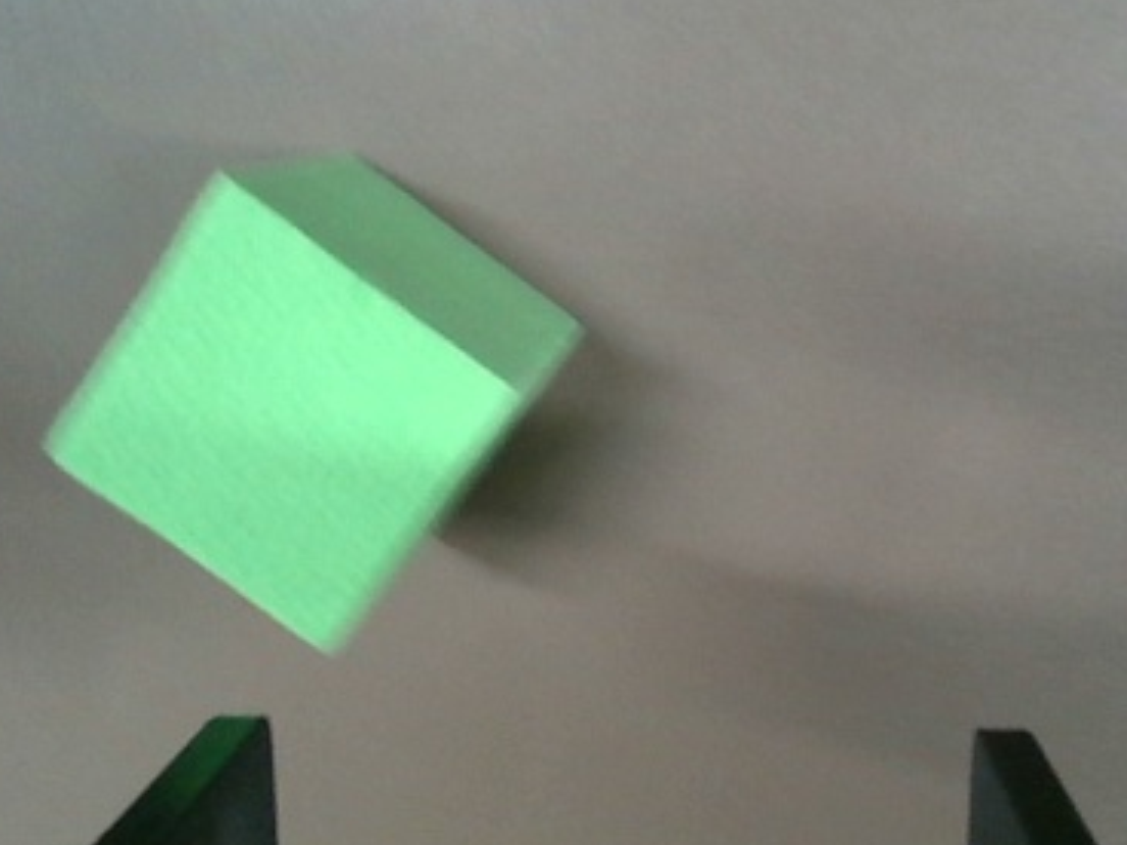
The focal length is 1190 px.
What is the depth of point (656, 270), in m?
0.25
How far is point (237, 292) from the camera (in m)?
0.20
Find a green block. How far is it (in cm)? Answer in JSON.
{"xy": [316, 365], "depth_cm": 19.7}
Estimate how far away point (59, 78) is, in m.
0.25
